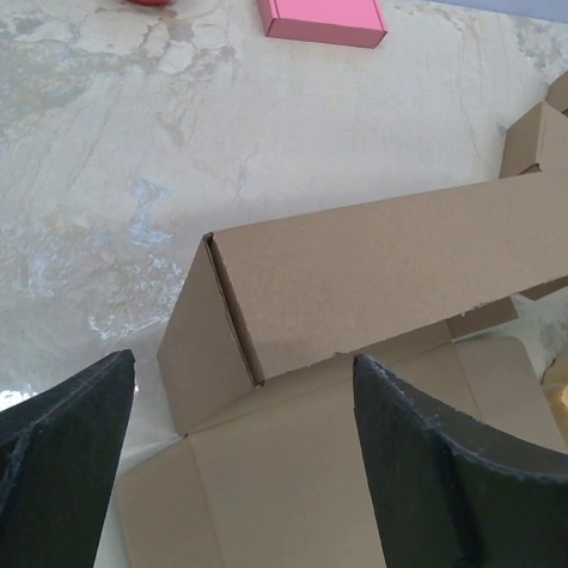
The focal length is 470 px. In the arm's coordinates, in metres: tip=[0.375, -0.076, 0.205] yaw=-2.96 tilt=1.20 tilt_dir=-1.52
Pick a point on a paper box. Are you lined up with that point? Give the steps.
Paper box: pixel (333, 18)
Going straight down, the gripper lands at: (177, 400)
Offset right in the image ≈ 0.134 m
Offset up in the image ≈ 0.373 m
Image right, in the arm's axes = (cos(yaw), sin(yaw)) = (cos(-2.96), sin(-2.96)) = (-0.984, -0.181)
Image up, in the arm's axes = (-sin(yaw), cos(yaw)) = (0.181, -0.984)
Move = offset right × image right + offset up × image up = 0.134 × (-0.984, -0.181) + 0.373 × (0.181, -0.984) = (-0.064, -0.391) m
Goal = tip + move = (0.375, -0.076) + (-0.064, -0.391) = (0.311, -0.467) m
Length of the move = √((-0.064)² + (-0.391)²) = 0.396 m
Lined up (within 0.02 m)? 0.396 ≥ 0.02, so no
